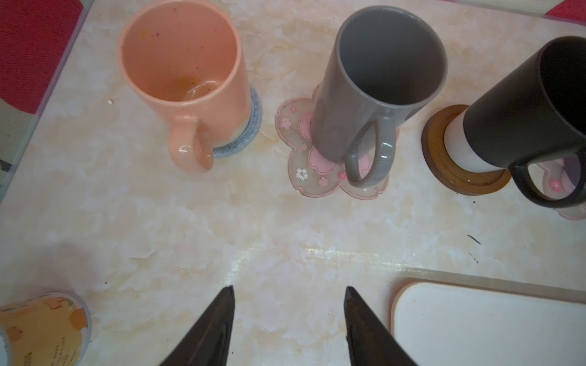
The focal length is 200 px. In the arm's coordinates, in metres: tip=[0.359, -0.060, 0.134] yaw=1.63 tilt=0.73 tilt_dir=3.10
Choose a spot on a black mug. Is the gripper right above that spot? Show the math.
Black mug: at (523, 104)
Where the gripper would land: (279, 262)
Gap right in the picture ≈ 0.191 m
Gap up in the picture ≈ 0.120 m
Picture right, in the arm's axes = (cos(yaw), sin(yaw)) = (cos(1.63), sin(1.63)) = (-0.059, 0.998)
Picture up, in the arm's axes = (-sin(yaw), cos(yaw)) = (-0.998, -0.059)
Move = gap right × picture right + gap up × picture up = 0.191 × (-0.059, 0.998) + 0.120 × (-0.998, -0.059) = (-0.131, 0.184) m
Goal = tip + move = (0.359, -0.060) + (-0.131, 0.184) = (0.228, 0.124) m
Length of the move = √((-0.131)² + 0.184²) = 0.226 m
Lined up (within 0.02 m)? 0.226 ≥ 0.02, so no
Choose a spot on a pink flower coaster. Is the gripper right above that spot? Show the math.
Pink flower coaster: at (298, 164)
Where the gripper would land: (279, 262)
Gap right in the picture ≈ 0.021 m
Gap up in the picture ≈ 0.100 m
Picture right, in the arm's axes = (cos(yaw), sin(yaw)) = (cos(1.63), sin(1.63)) = (-0.059, 0.998)
Picture up, in the arm's axes = (-sin(yaw), cos(yaw)) = (-0.998, -0.059)
Move = gap right × picture right + gap up × picture up = 0.021 × (-0.059, 0.998) + 0.100 × (-0.998, -0.059) = (-0.101, 0.015) m
Goal = tip + move = (0.359, -0.060) + (-0.101, 0.015) = (0.258, -0.045) m
Length of the move = √((-0.101)² + 0.015²) = 0.102 m
Lined up (within 0.02 m)? 0.102 ≥ 0.02, so no
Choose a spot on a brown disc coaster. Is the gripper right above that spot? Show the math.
Brown disc coaster: at (443, 164)
Where the gripper would land: (279, 262)
Gap right in the picture ≈ 0.193 m
Gap up in the picture ≈ 0.101 m
Picture right, in the arm's axes = (cos(yaw), sin(yaw)) = (cos(1.63), sin(1.63)) = (-0.059, 0.998)
Picture up, in the arm's axes = (-sin(yaw), cos(yaw)) = (-0.998, -0.059)
Move = gap right × picture right + gap up × picture up = 0.193 × (-0.059, 0.998) + 0.101 × (-0.998, -0.059) = (-0.112, 0.187) m
Goal = tip + move = (0.359, -0.060) + (-0.112, 0.187) = (0.247, 0.127) m
Length of the move = √((-0.112)² + 0.187²) = 0.218 m
Lined up (within 0.02 m)? 0.218 ≥ 0.02, so no
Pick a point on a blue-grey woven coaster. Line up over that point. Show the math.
Blue-grey woven coaster: at (250, 133)
Where the gripper would land: (279, 262)
Gap right in the picture ≈ -0.035 m
Gap up in the picture ≈ 0.134 m
Picture right, in the arm's axes = (cos(yaw), sin(yaw)) = (cos(1.63), sin(1.63)) = (-0.059, 0.998)
Picture up, in the arm's axes = (-sin(yaw), cos(yaw)) = (-0.998, -0.059)
Move = gap right × picture right + gap up × picture up = -0.035 × (-0.059, 0.998) + 0.134 × (-0.998, -0.059) = (-0.132, -0.043) m
Goal = tip + move = (0.359, -0.060) + (-0.132, -0.043) = (0.227, -0.103) m
Length of the move = √((-0.132)² + (-0.043)²) = 0.139 m
Lined up before moving (within 0.02 m)? 0.139 ≥ 0.02, so no
